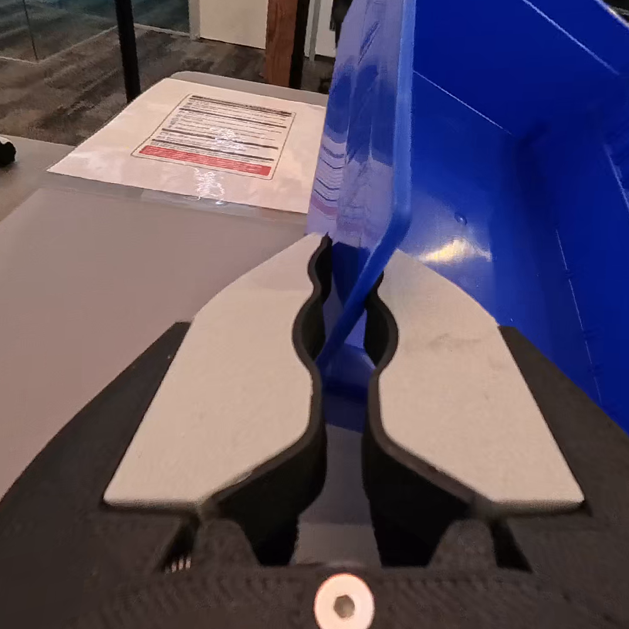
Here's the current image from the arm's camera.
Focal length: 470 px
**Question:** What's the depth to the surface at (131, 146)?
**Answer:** It's about 44.0 cm away.

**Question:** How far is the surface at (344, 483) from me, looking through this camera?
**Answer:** Somewhere near 22.0 cm.

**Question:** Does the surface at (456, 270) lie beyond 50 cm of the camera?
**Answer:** Nope.

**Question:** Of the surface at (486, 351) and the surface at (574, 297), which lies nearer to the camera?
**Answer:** The surface at (486, 351) is in front.

